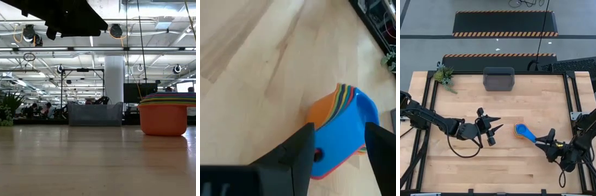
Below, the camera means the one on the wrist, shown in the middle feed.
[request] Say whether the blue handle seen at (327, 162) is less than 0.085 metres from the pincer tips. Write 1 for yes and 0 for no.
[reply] 1
